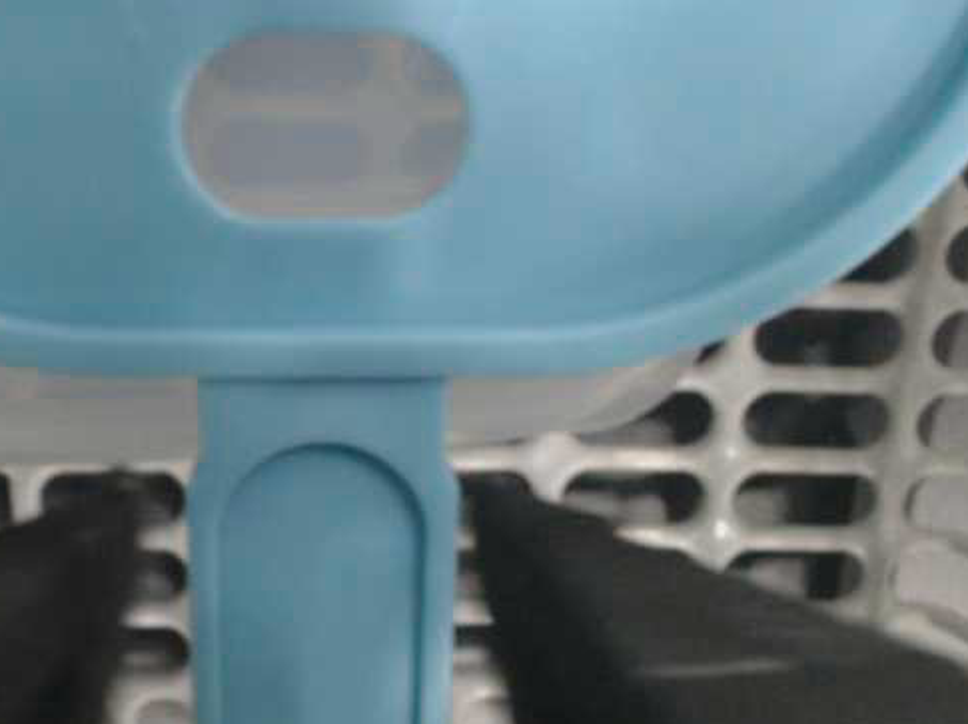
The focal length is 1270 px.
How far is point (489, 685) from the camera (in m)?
0.221
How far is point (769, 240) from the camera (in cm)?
10.7
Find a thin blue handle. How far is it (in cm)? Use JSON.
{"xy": [320, 645], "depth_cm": 12.4}
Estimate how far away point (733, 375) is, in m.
0.202
